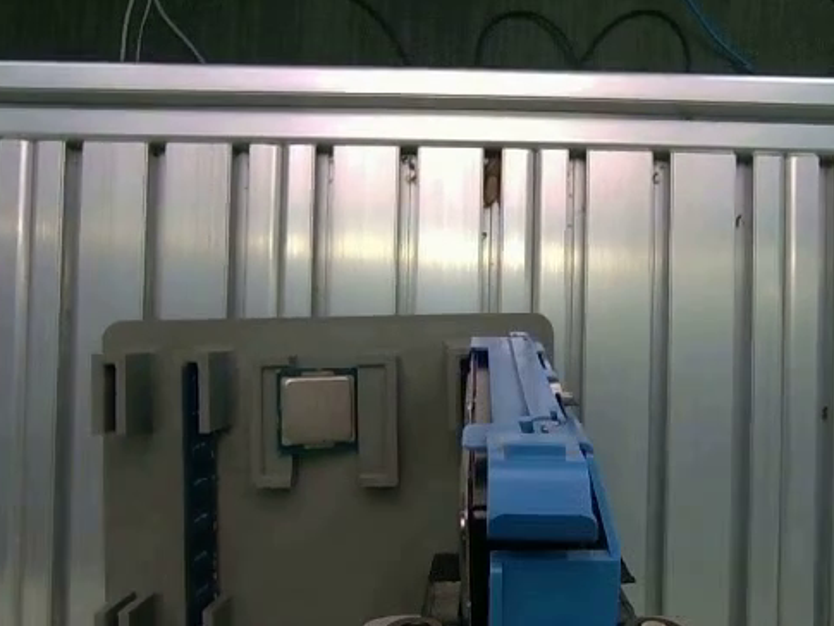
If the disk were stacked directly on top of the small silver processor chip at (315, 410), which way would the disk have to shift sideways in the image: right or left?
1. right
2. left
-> 2
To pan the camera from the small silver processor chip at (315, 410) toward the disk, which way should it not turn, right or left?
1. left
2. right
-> 1
